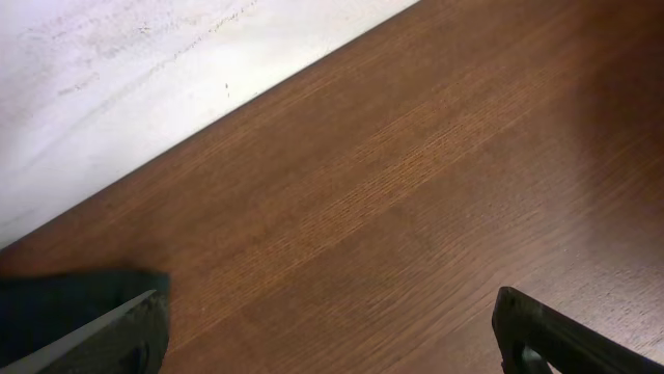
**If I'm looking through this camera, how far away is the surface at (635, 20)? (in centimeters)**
roughly 31.4 cm

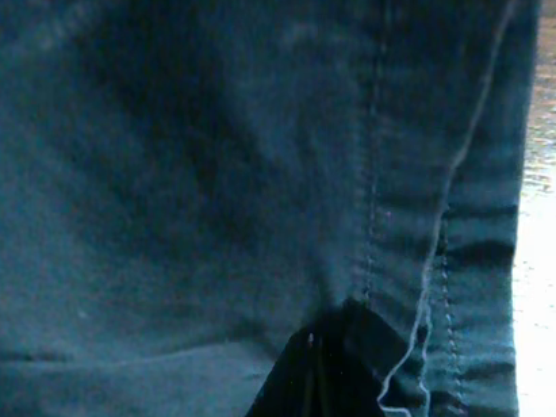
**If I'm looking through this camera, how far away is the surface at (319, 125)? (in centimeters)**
roughly 10.0 cm

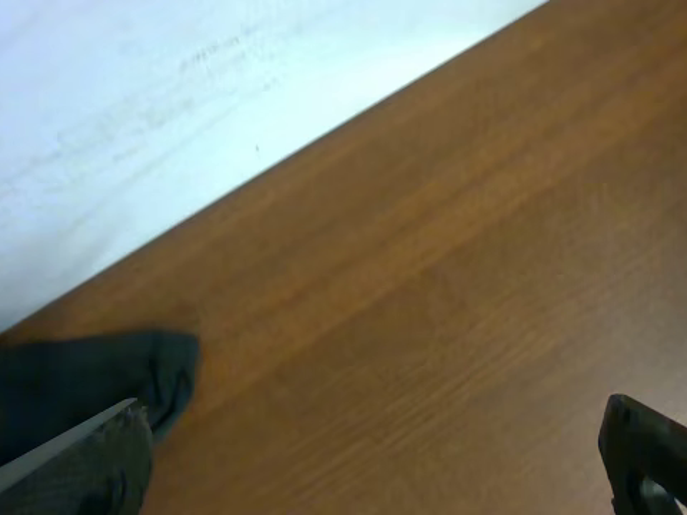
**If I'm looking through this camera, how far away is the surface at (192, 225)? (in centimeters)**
roughly 41.0 cm

